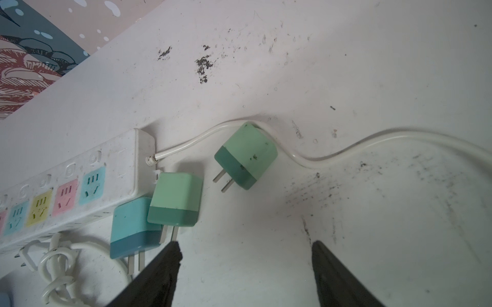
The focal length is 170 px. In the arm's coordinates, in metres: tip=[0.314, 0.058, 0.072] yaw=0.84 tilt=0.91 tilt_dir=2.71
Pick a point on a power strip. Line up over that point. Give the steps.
Power strip: pixel (80, 183)
Where the gripper would land: (268, 240)
Gap right in the image ≈ -0.212 m
Gap up in the image ≈ 0.055 m
Image right, in the arm's axes = (cos(yaw), sin(yaw)) = (cos(0.84), sin(0.84)) = (0.667, 0.745)
Image up, in the arm's axes = (-sin(yaw), cos(yaw)) = (-0.745, 0.667)
Move = gap right * image right + gap up * image up = -0.212 * (0.667, 0.745) + 0.055 * (-0.745, 0.667) = (-0.182, -0.121) m
New position = tip + move = (0.314, 0.058) + (-0.182, -0.121) = (0.132, -0.063) m
Length of the move = sqrt((-0.182)^2 + (-0.121)^2) = 0.219 m
Lined up before the move (within 0.02 m)? 0.219 >= 0.02, so no
